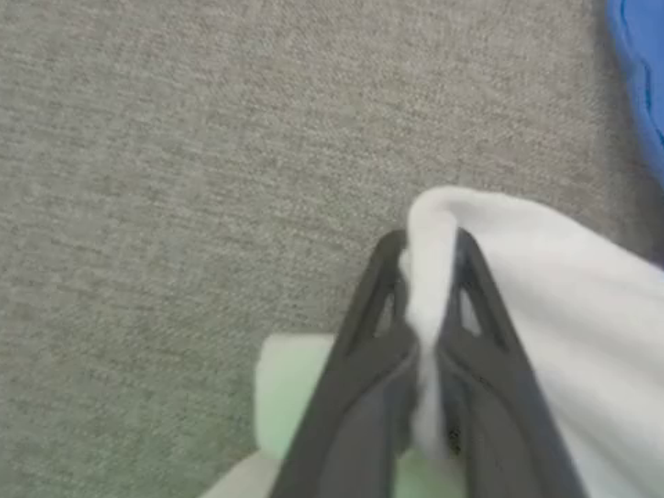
Operator: What is the true 3D distance from the spot at x=253, y=205 to the spot at x=172, y=401 in inches?
Robot: 1.4 inches
Operator: distance from the spot at x=570, y=313 to the spot at x=583, y=24 in inches?
Robot: 2.8 inches
Operator: From this vantage point, how far off is the spot at x=298, y=212 in inches?
Robot: 4.8 inches
Operator: Not the pixel distance, the real one: how far is the spot at x=65, y=273 from the spot at x=298, y=212 in inches?
Robot: 1.6 inches
Operator: Where along the depth axis is the spot at x=570, y=313, counting from the camera in inches?
Robot: 3.9 inches
Operator: the camera and the spot at x=253, y=205 more than 11 inches apart? Write 1 for yes and 0 for no.
Robot: 0
Operator: Camera distance of the spot at x=65, y=273 in inches?
Robot: 4.6 inches
Operator: Let me know the depth of the spot at x=172, y=401. Report lengths in inches.
Robot: 4.4 inches
